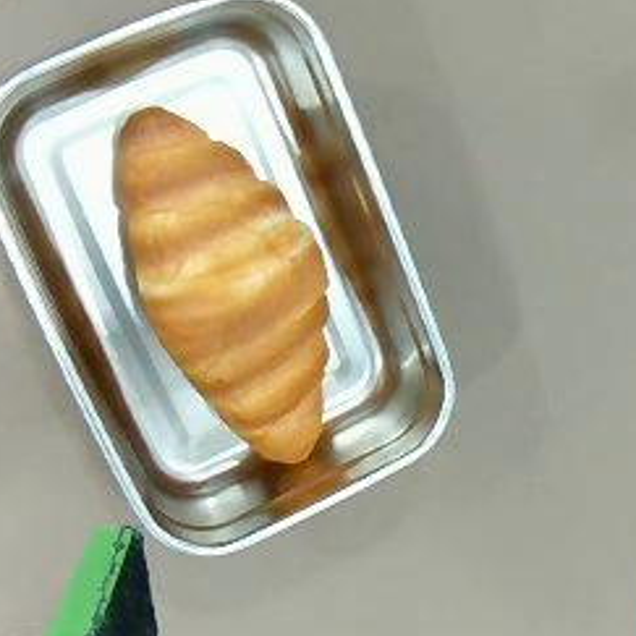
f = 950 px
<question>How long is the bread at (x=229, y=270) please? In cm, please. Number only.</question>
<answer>12.7</answer>
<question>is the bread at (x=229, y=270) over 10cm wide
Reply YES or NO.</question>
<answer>NO.</answer>
